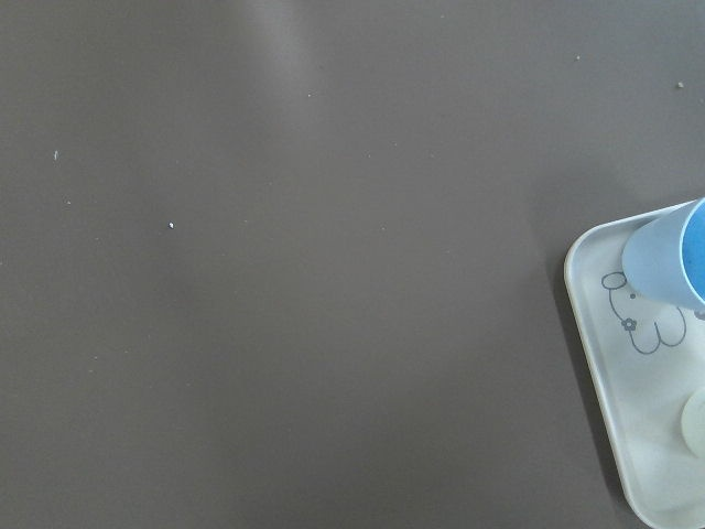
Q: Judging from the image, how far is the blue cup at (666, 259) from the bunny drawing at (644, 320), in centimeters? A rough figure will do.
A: ~8 cm
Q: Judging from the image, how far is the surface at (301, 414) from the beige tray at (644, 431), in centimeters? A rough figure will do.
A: ~25 cm
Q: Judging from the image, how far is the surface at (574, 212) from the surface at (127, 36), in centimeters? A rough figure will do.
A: ~36 cm
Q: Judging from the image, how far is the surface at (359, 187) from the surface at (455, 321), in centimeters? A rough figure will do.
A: ~12 cm
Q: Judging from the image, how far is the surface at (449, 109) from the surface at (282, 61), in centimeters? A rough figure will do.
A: ~13 cm
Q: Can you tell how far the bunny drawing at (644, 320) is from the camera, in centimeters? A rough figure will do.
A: ~37 cm
